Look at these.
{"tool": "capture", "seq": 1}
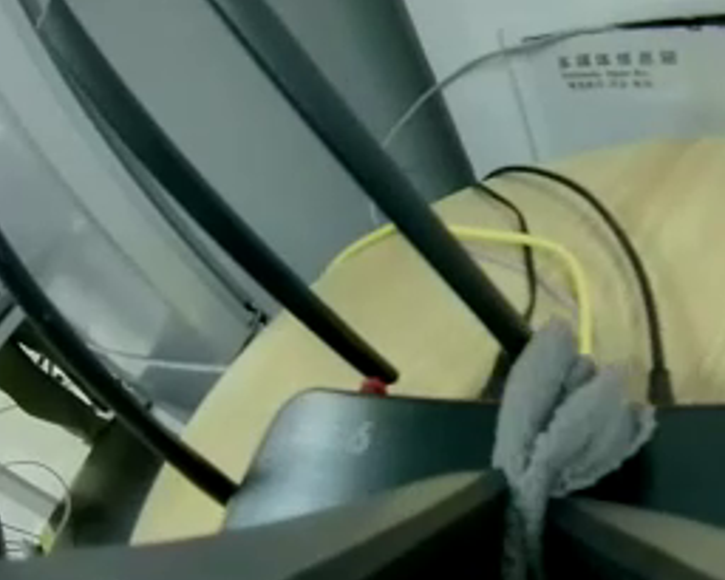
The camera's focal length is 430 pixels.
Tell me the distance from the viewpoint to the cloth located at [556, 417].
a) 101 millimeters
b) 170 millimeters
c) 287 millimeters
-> a)
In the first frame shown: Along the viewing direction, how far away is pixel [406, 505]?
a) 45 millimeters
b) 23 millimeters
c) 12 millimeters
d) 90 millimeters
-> d)
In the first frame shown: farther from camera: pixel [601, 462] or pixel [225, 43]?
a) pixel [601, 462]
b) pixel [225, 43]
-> b)
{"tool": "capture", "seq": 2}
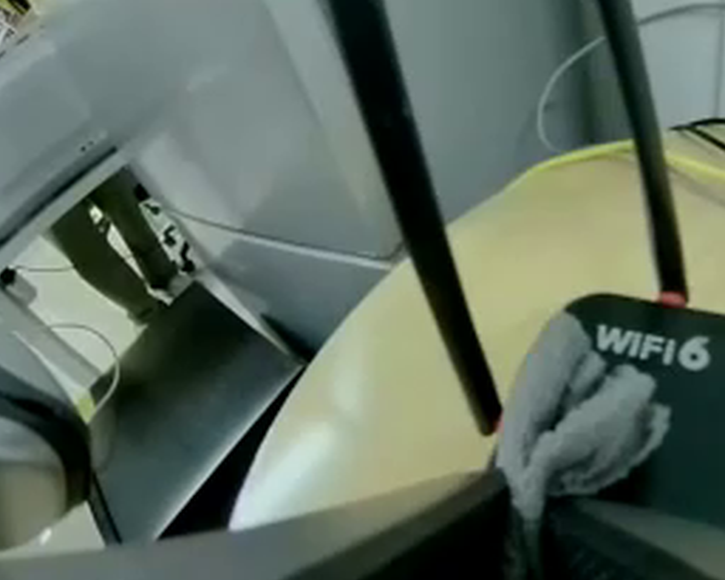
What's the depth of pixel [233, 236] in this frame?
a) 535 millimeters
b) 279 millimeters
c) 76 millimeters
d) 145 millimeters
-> a)
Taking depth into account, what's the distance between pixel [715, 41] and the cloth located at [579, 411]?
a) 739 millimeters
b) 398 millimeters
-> b)
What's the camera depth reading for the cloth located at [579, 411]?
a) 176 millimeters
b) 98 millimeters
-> b)
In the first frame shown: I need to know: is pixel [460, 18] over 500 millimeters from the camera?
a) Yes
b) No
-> b)
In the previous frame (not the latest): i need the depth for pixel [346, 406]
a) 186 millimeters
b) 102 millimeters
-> a)
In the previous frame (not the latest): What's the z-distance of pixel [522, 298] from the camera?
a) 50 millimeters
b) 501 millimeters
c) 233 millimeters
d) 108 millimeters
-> c)
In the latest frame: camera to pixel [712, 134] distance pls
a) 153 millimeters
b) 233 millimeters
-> b)
